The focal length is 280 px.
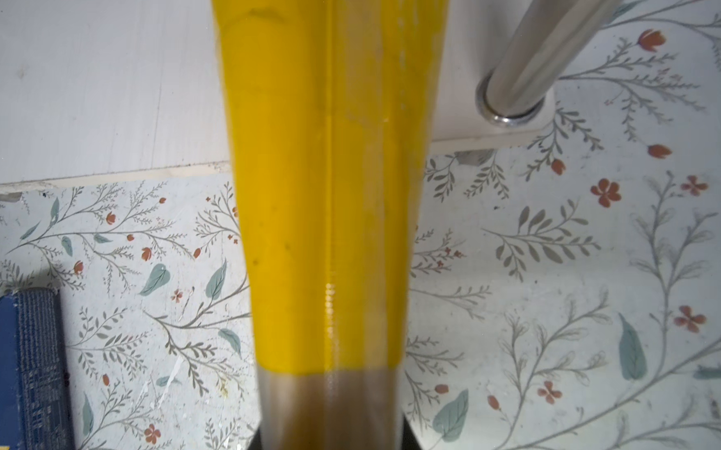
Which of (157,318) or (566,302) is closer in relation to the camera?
(566,302)

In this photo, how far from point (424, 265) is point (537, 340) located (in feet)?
0.262

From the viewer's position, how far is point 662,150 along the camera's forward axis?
19.5 centimetres

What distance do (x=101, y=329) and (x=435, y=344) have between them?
281 millimetres

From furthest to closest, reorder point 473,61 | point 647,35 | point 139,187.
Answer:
1. point 139,187
2. point 647,35
3. point 473,61

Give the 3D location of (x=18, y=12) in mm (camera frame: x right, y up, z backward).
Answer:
(-294, 172, -209)

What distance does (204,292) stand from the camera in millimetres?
218

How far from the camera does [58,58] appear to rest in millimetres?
194

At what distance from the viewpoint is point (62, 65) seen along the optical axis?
19.3 cm

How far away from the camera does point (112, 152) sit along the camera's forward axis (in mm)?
174

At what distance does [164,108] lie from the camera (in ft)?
0.569

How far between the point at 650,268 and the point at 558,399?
93 millimetres

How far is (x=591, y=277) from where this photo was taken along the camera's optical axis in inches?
7.40

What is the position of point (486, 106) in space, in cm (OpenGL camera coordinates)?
(6.3, 5.6, -14.6)

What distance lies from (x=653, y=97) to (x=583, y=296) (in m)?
0.132

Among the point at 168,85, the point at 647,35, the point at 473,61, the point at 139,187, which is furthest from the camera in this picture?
the point at 139,187

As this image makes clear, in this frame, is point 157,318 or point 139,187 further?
point 139,187

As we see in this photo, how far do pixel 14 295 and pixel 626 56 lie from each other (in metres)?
0.497

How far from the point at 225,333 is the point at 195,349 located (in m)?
0.028

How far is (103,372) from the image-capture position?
0.716 feet

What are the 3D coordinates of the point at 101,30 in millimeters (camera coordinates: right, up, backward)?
(-198, 139, -192)

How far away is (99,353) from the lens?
0.221 meters

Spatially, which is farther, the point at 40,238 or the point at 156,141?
the point at 40,238
